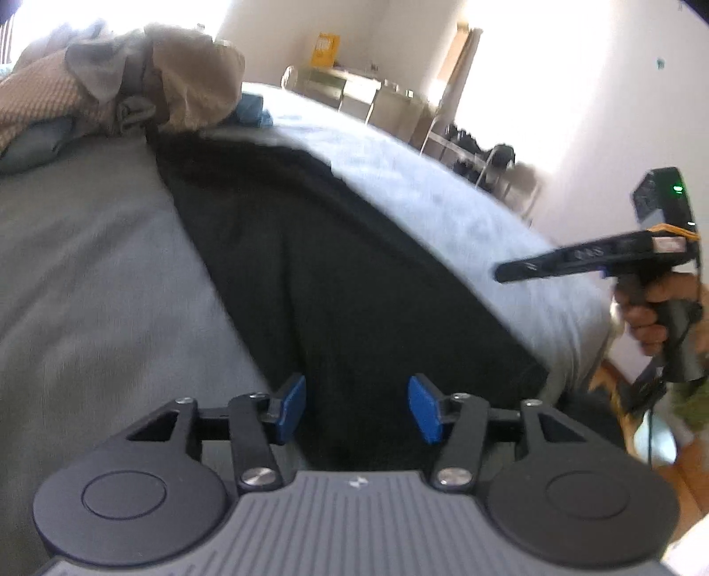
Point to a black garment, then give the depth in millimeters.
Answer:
(336, 266), 278 millimeters

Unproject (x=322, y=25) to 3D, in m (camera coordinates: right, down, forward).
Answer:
(-0.278, -2.063, 1.796)

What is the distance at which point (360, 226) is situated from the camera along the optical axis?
341 millimetres

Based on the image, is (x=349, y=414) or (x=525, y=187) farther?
(x=525, y=187)

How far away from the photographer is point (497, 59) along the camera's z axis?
58.91 inches

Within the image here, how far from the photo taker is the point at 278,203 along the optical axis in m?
0.335

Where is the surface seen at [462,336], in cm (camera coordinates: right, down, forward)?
(8.5, 2.8, 26.1)

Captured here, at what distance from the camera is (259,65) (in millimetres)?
1805

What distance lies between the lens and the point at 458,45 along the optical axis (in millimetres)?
1581

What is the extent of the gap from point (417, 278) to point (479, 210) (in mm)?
365

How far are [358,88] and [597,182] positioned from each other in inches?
59.38

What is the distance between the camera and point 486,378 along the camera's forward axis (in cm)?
23.8

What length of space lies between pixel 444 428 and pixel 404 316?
0.541ft

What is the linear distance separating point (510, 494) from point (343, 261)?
0.250 meters

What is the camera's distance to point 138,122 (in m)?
0.430

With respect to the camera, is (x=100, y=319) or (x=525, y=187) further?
(x=525, y=187)

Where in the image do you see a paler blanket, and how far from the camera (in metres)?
[425,194], 0.544 metres

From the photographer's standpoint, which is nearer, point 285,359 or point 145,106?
point 285,359

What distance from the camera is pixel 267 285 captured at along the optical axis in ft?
0.774
